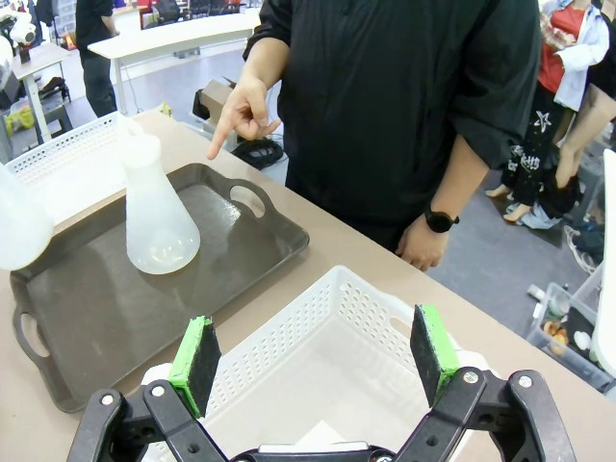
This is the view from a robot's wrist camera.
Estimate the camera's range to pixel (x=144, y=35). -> 1757 millimeters
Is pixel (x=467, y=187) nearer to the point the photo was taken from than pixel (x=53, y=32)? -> Yes
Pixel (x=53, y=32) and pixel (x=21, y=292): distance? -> 6214 millimeters
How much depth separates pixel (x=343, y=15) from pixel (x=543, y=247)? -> 1464 millimeters
